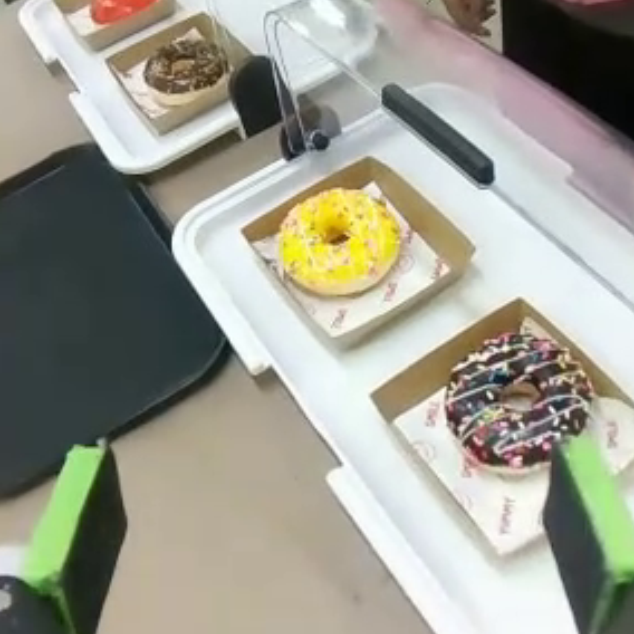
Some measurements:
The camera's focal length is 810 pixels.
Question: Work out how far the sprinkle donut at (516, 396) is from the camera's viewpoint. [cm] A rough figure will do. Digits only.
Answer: 48

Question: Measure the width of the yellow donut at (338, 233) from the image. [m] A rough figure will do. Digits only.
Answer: 0.09

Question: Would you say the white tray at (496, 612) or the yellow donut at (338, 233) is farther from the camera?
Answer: yellow donut

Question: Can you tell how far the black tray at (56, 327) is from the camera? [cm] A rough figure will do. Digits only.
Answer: 66

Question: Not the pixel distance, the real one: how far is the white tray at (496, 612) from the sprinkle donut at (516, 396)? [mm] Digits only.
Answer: 134

